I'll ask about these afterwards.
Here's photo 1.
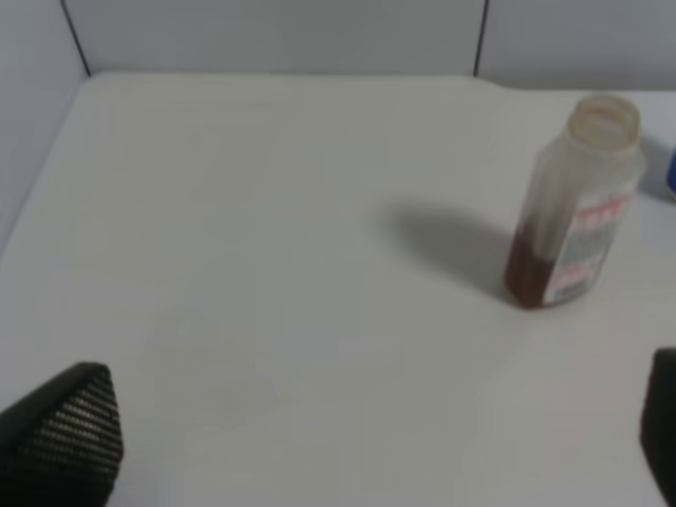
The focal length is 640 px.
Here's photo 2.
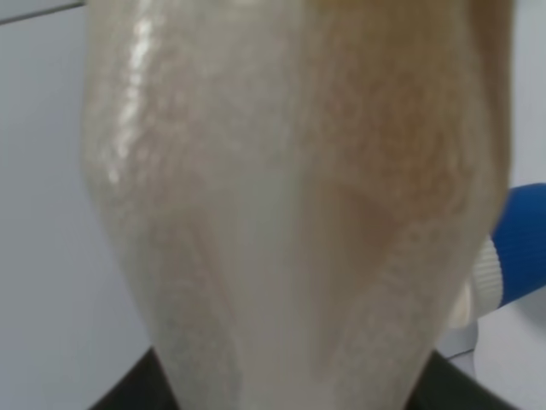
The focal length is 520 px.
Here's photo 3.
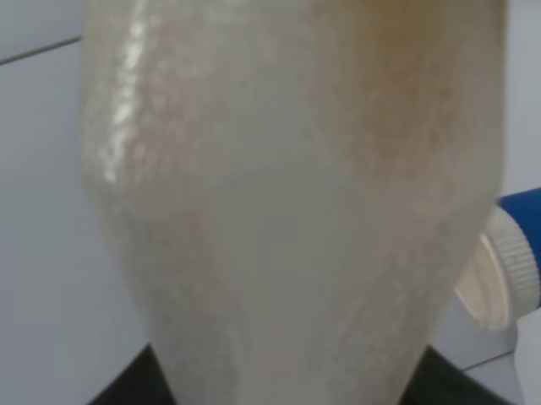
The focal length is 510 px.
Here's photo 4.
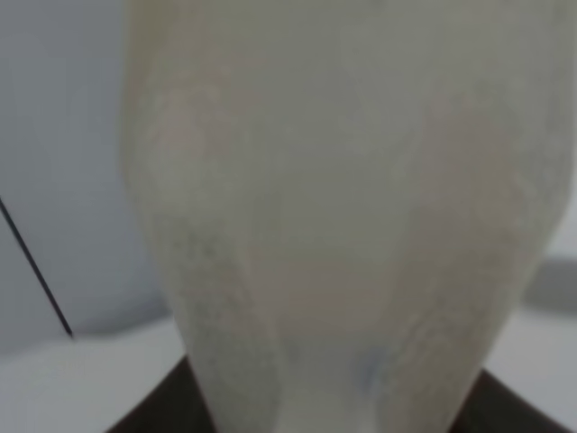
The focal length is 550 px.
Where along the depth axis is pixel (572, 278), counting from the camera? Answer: I'd say 15.7 inches.
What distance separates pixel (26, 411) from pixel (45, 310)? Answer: Roughly 3.3 inches in a straight line.
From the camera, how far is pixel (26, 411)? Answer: I'd estimate 14.5 inches.
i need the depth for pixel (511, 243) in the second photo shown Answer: Maybe 13.5 inches.
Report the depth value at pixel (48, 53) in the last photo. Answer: Somewhere near 14.2 inches.
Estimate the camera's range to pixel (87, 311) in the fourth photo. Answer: That's 17.3 inches.
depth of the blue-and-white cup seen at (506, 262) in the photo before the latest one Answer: It's about 12.8 inches away.
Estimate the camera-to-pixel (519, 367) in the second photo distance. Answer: Approximately 17.4 inches.
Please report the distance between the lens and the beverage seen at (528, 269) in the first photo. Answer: The camera is 16.3 inches from the beverage seen at (528, 269) in the first photo.
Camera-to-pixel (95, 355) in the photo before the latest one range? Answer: About 18.0 inches.
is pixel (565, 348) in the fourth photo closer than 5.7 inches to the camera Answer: no
